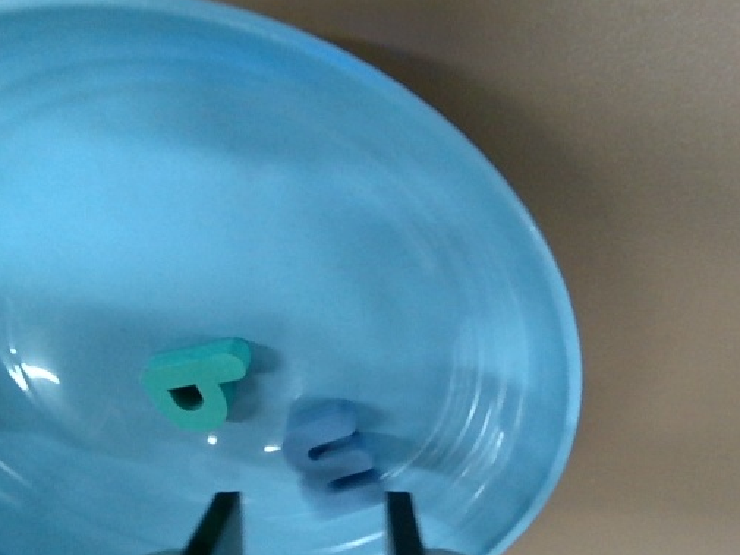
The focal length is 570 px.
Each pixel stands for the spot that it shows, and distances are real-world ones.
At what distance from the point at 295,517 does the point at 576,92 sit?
0.504ft

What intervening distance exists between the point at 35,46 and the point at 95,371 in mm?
91

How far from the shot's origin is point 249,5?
4.77 inches

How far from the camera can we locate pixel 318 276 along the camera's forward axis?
14.6cm

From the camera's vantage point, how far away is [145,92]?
0.405 ft

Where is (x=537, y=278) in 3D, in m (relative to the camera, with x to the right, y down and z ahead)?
(0.036, 0.000, 0.123)

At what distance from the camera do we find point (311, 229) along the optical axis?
0.457 feet

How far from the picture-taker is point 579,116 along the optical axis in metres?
0.130

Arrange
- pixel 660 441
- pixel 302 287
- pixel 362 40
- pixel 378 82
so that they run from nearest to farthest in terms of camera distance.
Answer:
pixel 378 82 < pixel 362 40 < pixel 302 287 < pixel 660 441

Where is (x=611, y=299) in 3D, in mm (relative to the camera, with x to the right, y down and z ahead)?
(64, 6, 153)

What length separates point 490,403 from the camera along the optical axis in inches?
6.13

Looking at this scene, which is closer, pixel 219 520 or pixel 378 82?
pixel 378 82

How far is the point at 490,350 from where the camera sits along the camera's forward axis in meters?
0.148

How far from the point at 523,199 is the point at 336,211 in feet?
0.149

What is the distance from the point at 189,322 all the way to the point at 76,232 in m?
0.037

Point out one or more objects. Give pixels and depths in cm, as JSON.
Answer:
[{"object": "blue plate", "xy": [490, 243], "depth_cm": 12.7}]

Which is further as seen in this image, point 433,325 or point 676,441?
point 676,441

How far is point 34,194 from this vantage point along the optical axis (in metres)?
0.137
